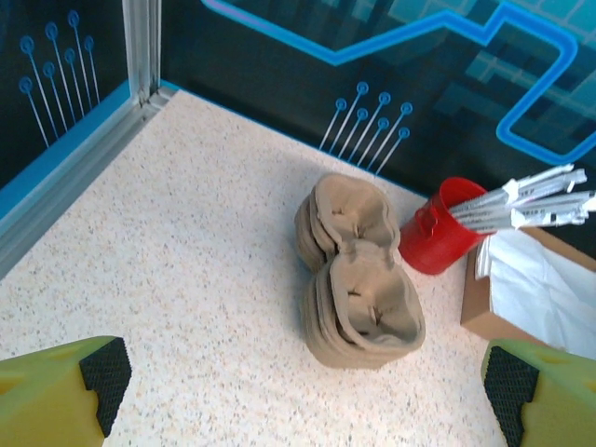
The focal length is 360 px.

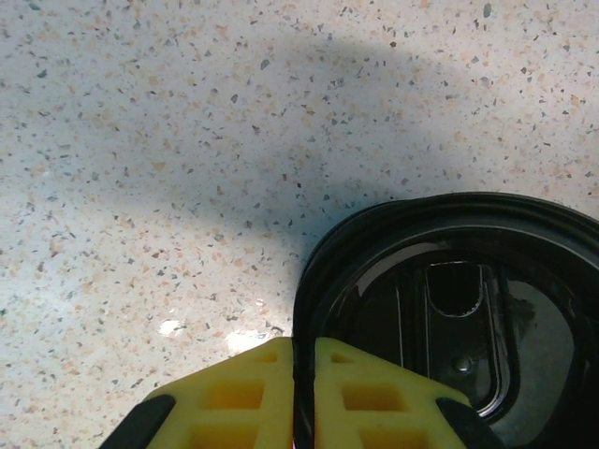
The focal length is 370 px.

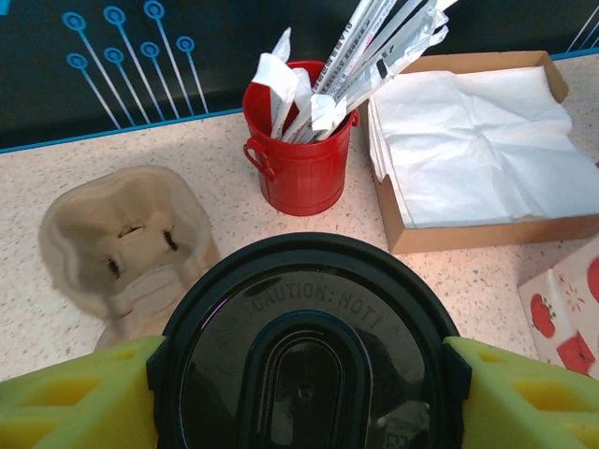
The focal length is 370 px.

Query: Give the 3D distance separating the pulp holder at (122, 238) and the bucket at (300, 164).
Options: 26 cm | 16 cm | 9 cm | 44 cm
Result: 16 cm
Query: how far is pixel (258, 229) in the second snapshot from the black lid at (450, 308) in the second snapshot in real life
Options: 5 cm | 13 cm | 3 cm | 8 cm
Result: 8 cm
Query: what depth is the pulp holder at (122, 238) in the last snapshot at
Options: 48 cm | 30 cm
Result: 30 cm
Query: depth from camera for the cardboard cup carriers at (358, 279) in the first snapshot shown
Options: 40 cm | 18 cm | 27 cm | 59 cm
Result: 40 cm
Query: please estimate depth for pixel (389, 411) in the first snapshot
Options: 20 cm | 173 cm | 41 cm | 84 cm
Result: 41 cm
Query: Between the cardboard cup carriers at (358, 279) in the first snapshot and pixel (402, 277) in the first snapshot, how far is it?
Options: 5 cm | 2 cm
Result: 5 cm
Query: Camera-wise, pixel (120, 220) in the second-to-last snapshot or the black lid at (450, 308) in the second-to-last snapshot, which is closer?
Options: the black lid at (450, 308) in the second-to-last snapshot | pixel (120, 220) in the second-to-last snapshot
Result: the black lid at (450, 308) in the second-to-last snapshot
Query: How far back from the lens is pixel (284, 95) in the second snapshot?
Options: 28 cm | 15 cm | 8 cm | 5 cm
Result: 15 cm
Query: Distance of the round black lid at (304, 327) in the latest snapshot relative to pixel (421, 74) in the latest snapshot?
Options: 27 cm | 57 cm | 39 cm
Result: 39 cm
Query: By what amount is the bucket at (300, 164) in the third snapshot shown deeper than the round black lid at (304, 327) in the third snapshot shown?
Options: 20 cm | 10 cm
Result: 20 cm
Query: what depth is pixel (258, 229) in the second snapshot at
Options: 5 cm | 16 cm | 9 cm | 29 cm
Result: 16 cm
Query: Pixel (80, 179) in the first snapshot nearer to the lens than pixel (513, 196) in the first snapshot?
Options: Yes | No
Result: No
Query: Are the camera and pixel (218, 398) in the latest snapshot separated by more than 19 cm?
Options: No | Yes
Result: No
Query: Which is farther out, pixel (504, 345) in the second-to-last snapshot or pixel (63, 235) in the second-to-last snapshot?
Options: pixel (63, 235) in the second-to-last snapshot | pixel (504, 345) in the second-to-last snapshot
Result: pixel (63, 235) in the second-to-last snapshot
